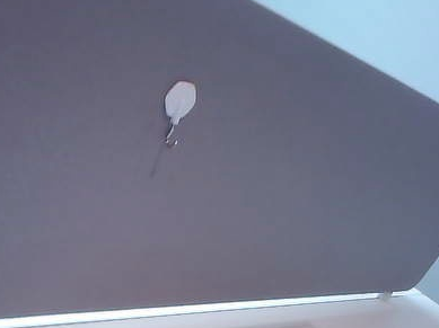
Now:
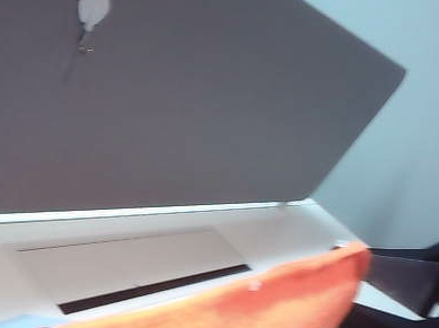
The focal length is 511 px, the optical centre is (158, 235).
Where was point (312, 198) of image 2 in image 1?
[417, 288]
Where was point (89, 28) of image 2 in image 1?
[176, 121]
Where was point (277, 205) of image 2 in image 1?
[378, 296]
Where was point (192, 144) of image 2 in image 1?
[283, 234]
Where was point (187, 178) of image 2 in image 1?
[279, 270]
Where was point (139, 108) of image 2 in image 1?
[226, 198]
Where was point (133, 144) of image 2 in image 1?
[221, 236]
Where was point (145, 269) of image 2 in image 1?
out of view
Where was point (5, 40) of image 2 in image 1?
[92, 137]
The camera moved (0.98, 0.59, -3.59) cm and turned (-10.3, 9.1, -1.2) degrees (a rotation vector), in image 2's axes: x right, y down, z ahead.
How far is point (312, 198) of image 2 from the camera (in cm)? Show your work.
In image 1: (417, 288)
Lens distortion: small
Without the rotation = (417, 288) rotated by (10.3, -9.1, 1.2) degrees = (321, 200)
Disparity in x = 321 - 312 = 9 px, too small to triangulate
Depth by eye ≈ 122.0 cm
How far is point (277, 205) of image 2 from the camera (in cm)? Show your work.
In image 1: (378, 296)
Lens distortion: small
Without the rotation = (378, 296) rotated by (10.3, -9.1, 1.2) degrees = (286, 206)
Disparity in x = 286 - 277 = 9 px, too small to triangulate
Depth by eye ≈ 104.4 cm
